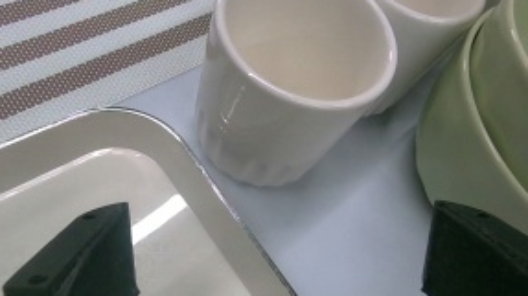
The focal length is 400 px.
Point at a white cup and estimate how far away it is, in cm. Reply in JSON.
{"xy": [298, 67], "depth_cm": 17.7}
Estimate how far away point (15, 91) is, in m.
0.172
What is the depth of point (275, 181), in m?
0.171
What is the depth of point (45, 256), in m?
0.072
